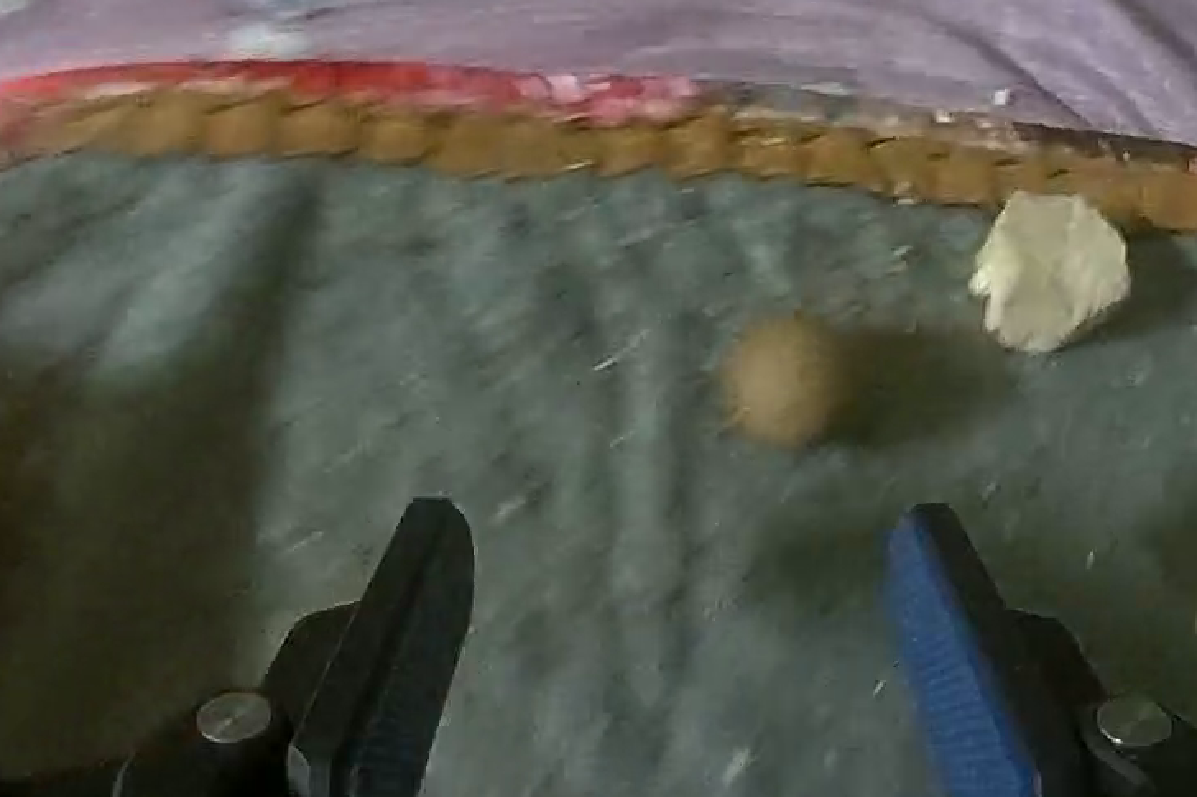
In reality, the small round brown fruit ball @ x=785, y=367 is two centimetres wide.
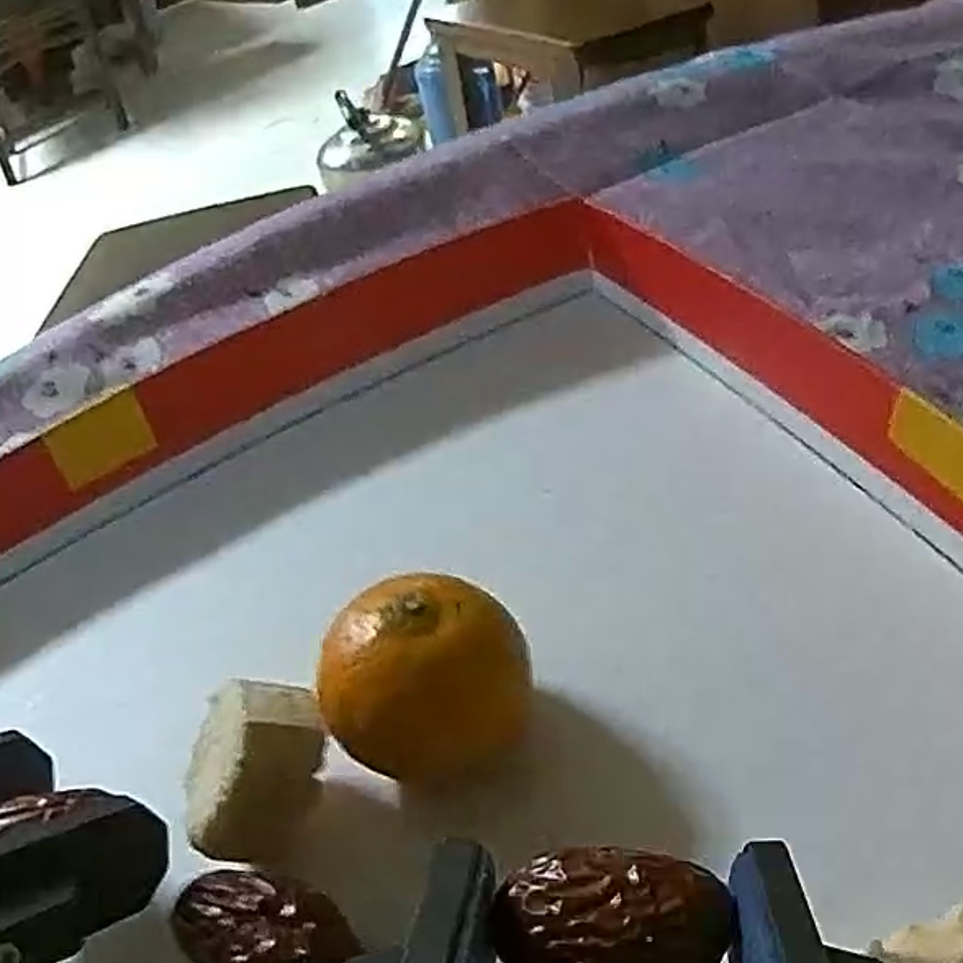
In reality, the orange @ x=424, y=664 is three centimetres wide.
